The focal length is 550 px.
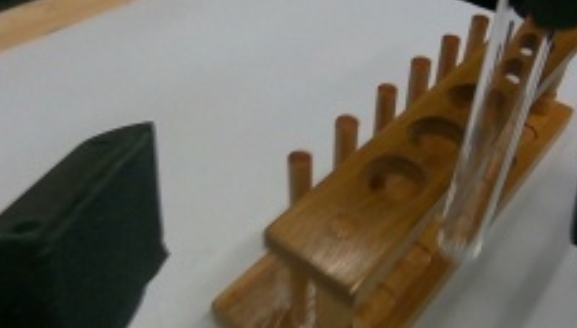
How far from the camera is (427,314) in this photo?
0.243m

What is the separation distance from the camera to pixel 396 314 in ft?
0.746

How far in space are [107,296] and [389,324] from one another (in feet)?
0.535

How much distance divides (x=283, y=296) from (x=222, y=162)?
0.106 meters

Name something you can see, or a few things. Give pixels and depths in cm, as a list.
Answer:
- wooden tube rack (376, 213): 17.3 cm

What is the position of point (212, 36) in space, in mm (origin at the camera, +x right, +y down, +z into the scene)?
(-57, -97, 418)

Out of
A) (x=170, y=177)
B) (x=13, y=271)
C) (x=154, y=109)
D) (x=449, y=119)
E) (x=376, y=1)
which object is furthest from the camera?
(x=376, y=1)

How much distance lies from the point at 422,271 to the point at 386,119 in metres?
0.069

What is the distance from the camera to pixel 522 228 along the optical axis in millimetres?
279

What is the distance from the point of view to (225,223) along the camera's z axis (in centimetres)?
28.3

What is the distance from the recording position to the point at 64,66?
0.387 meters

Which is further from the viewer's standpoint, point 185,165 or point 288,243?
point 185,165

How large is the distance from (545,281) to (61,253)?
24.2cm

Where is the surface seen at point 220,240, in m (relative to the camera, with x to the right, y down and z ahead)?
(-0.033, 0.038, 0.274)

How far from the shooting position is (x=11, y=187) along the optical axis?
30.0 centimetres

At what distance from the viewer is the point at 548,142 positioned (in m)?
0.313

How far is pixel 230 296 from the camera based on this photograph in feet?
0.764

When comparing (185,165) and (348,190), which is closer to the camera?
(348,190)
